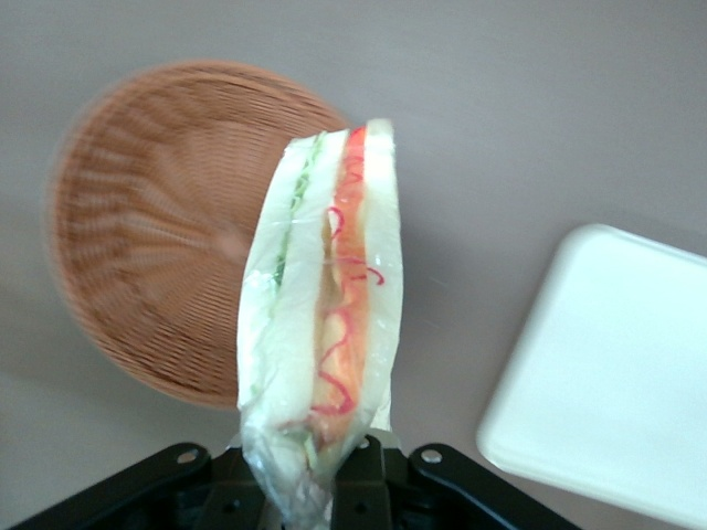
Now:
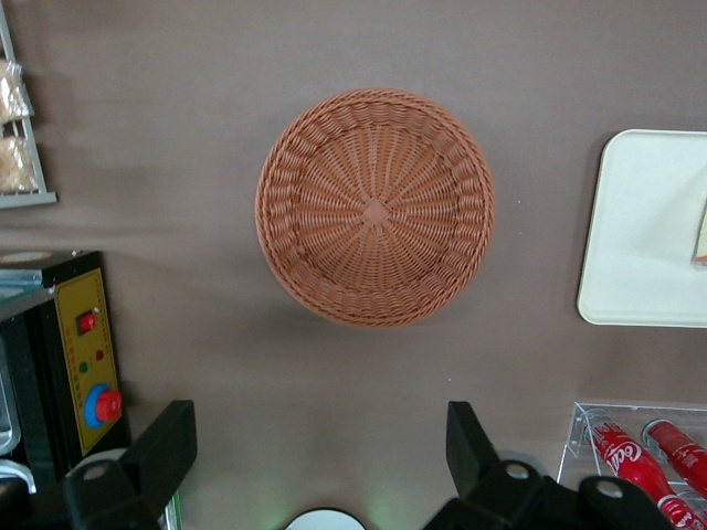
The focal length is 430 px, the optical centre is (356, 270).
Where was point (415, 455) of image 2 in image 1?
out of view
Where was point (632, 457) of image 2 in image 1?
out of view
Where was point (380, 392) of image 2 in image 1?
hidden
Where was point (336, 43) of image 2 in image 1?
out of view
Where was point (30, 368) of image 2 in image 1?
out of view
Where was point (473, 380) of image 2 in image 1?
hidden
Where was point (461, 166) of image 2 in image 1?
hidden
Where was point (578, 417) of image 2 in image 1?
out of view
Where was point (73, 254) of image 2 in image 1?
out of view
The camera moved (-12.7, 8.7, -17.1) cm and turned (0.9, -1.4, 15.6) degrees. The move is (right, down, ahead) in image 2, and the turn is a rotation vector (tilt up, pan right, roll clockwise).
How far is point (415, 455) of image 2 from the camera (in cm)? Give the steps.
In image 1: out of view, so can't triangulate
Depth by eye ≈ 67.4 cm
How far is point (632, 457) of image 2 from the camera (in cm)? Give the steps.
In image 1: out of view, so can't triangulate
Depth by eye ≈ 55.0 cm
